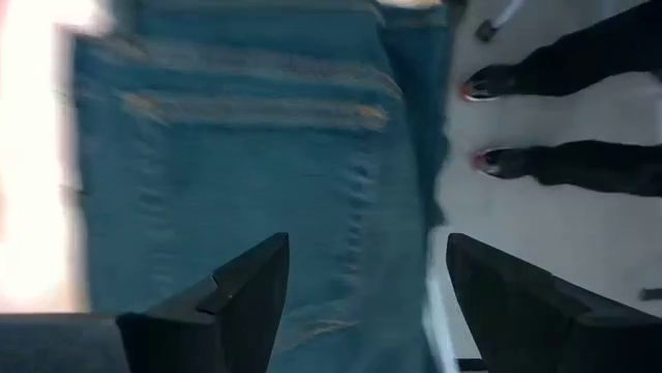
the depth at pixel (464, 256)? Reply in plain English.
The depth is 8.9 centimeters.
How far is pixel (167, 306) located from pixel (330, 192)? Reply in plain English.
The distance is about 22.3 centimeters.
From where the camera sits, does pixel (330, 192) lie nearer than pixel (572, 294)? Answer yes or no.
no
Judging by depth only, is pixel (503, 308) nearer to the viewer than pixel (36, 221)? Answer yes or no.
yes
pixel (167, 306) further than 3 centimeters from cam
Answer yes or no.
yes
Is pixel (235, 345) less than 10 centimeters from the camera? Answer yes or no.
yes
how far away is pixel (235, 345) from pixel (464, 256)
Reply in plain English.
About 6.0 centimeters.
